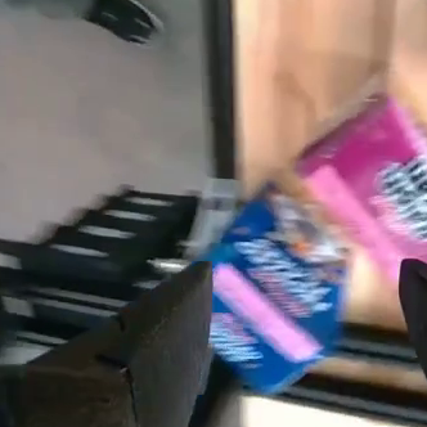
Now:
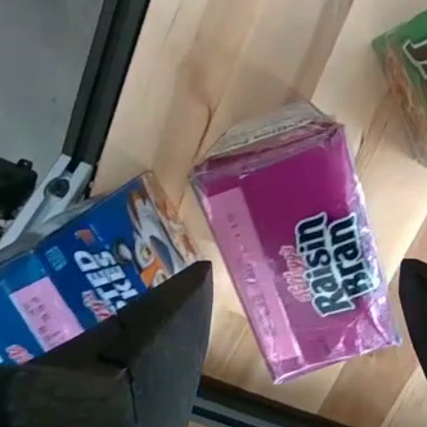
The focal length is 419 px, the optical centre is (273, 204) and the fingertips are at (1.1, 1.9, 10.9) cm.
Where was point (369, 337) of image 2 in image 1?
out of view
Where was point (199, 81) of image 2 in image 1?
[294, 84]
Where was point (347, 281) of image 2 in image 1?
out of view
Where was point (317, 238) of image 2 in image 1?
[399, 183]
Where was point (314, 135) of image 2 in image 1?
[372, 108]
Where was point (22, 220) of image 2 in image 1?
[195, 237]
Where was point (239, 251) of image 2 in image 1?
[343, 210]
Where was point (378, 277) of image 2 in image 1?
out of view
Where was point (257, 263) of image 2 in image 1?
[358, 215]
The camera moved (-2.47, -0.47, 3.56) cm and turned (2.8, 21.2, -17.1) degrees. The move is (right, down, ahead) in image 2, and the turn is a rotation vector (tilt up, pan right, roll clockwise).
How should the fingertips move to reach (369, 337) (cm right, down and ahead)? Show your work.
Same point in image 1: out of view, so can't triangulate
Depth ≈ 12.8 cm
Right of the camera = (x - centre x) * depth / focal length = (369 - 273) * 12.8 / 419 = 2.9 cm
Down from the camera = (y - centre y) * depth / focal length = (337 - 204) * 12.8 / 419 = 4.1 cm
From the fingertips = (right, down, depth) - fingertips = (2.9, 4.1, 12.8) - (1.1, 1.9, 10.9) = (1.8, 2.2, 1.9) cm
Would the fingertips close on that exact spot? no
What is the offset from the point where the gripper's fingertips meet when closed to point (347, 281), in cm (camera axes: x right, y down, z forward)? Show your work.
Same point in image 1: out of view, so can't triangulate
Depth ≈ 12.3 cm
Right of the camera = (x - centre x) * depth / focal length = (347 - 273) * 12.3 / 419 = 2.2 cm
Down from the camera = (y - centre y) * depth / focal length = (281 - 204) * 12.3 / 419 = 2.3 cm
From the fingertips = (right, down, depth) - fingertips = (2.2, 2.3, 12.3) - (1.1, 1.9, 10.9) = (1.1, 0.4, 1.4) cm
Would the fingertips close on that exact spot? maybe
